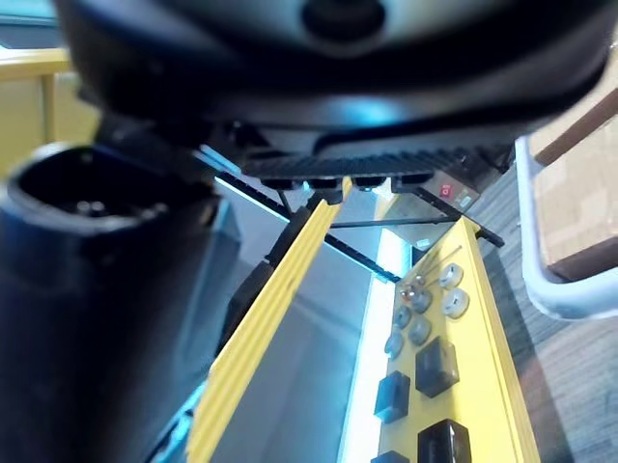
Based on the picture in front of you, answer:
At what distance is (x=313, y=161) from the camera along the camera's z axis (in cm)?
6.7

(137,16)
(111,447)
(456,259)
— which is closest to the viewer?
(137,16)

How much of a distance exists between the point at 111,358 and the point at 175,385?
22mm

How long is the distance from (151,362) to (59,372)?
1.5 centimetres

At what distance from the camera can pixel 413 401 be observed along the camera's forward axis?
757 mm

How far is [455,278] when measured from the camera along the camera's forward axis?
3.058 ft

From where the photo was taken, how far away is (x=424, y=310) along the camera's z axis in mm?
965

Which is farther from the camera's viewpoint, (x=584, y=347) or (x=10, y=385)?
(x=584, y=347)

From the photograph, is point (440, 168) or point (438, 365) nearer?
point (440, 168)

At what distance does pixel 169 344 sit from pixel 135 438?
2.4cm

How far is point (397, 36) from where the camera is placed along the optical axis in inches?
1.72

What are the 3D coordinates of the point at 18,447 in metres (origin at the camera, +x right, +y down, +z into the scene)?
(-0.060, 0.042, 0.056)

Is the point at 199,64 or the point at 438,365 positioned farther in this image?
the point at 438,365

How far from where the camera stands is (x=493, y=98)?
0.047m

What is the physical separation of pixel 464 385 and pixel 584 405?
273 mm

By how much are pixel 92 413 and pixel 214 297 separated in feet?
0.100

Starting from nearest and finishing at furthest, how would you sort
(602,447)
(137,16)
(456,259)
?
(137,16) → (602,447) → (456,259)

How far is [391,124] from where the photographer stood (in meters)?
0.053

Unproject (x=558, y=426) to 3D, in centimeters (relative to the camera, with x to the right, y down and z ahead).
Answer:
(56.3, 44.0, 66.7)

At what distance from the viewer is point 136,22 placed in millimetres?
42

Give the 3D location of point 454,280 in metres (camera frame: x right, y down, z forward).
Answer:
(0.442, 0.139, 0.934)

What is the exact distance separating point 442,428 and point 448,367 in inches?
6.23

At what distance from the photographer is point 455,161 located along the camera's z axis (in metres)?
0.064
